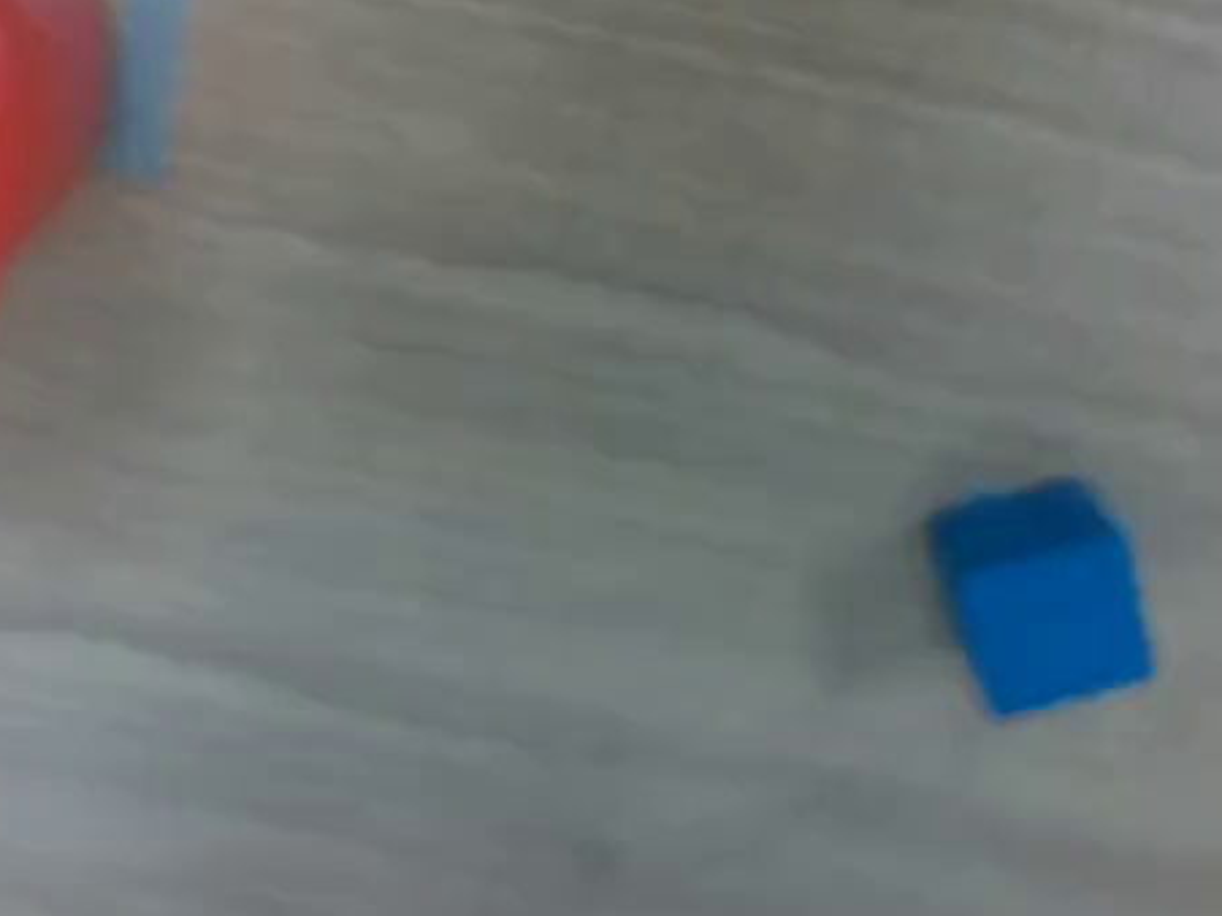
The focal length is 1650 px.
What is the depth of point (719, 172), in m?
0.26
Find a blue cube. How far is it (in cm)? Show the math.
Pixel: (1039, 578)
Opposite edges: (1016, 492), (1071, 700)
Apparent size = sqrt((1071 - 1016)**2 + (700 - 492)**2) = 215 px
True size ~ 3.4 cm
Depth = focal length * true size / apparent size = 1650 * 3.4 / 215 = 26.1 cm
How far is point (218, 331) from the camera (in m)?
0.27
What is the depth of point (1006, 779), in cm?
29.2
